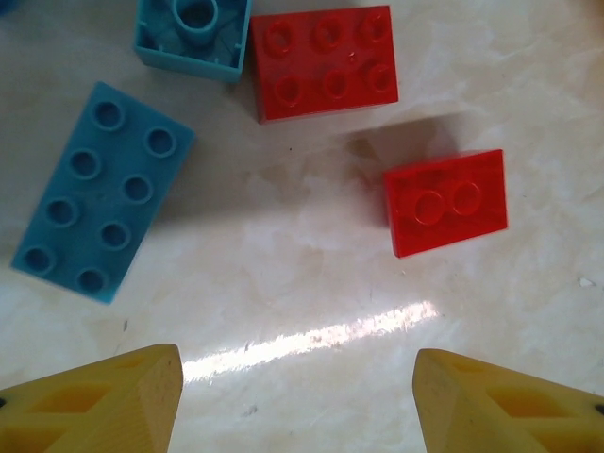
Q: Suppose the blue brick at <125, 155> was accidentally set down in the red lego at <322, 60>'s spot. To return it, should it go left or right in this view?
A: Left.
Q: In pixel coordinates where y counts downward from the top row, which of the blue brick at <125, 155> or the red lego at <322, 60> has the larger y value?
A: The blue brick.
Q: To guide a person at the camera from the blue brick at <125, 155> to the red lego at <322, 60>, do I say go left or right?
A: Right.
